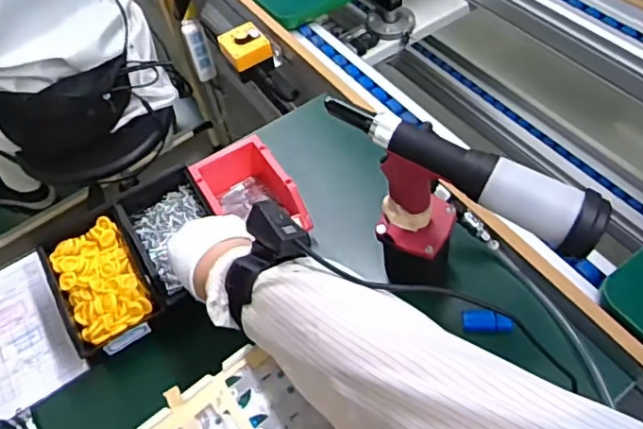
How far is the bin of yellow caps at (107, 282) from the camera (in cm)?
70.8
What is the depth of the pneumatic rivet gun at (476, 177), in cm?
61.4
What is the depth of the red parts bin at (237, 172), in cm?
77.6
